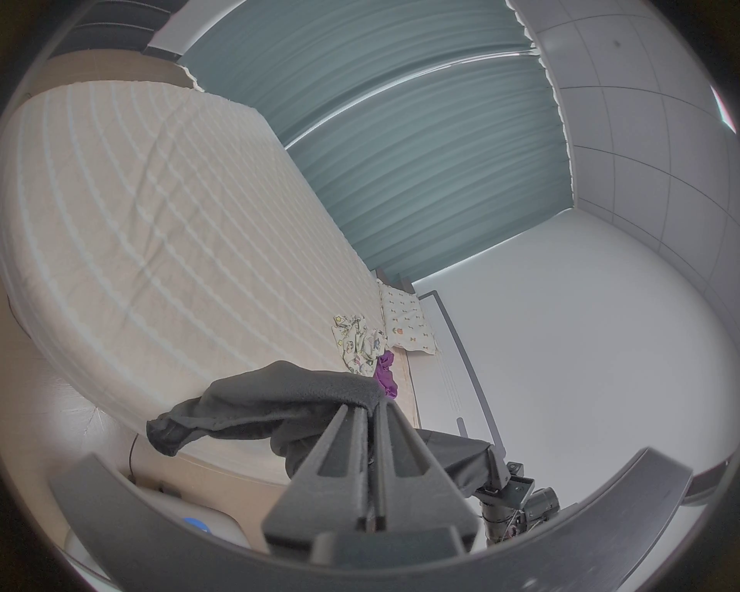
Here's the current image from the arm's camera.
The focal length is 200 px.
In this picture, how far from the camera is point (331, 237) in feet?
About 4.0 feet.
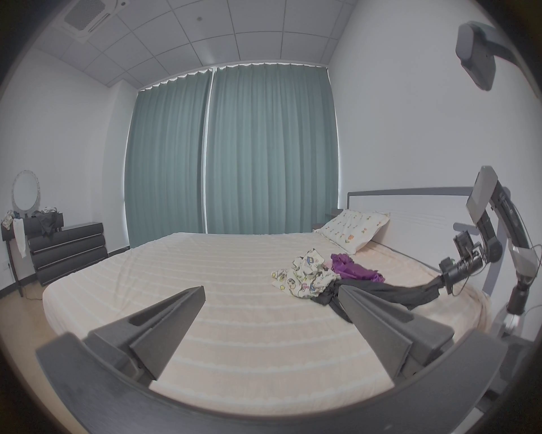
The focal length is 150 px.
In this picture, how far from the camera is point (291, 205) in feet?
About 6.2 feet.
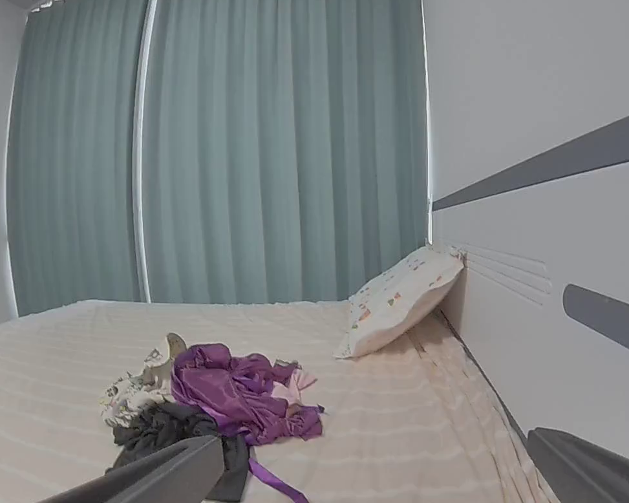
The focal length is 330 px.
In this picture, how far from the camera is point (493, 111) in feet?
About 2.0 feet.
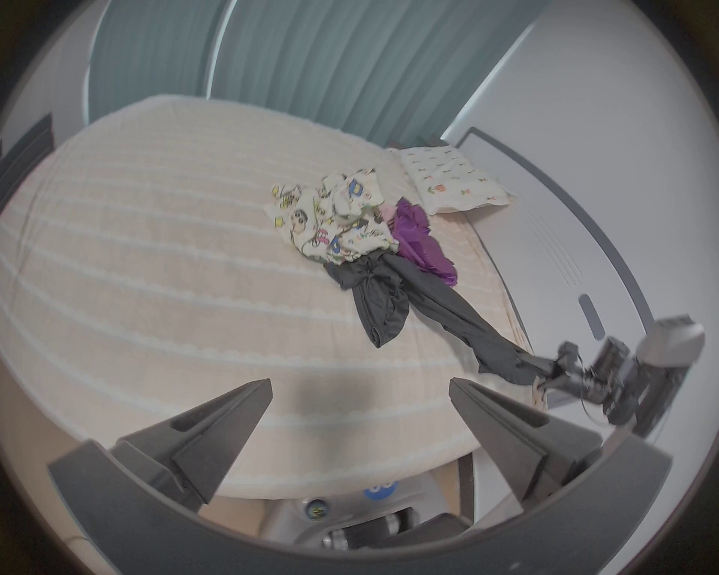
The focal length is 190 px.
In this picture, how far from the camera is point (513, 242) in feet?
About 2.2 feet.
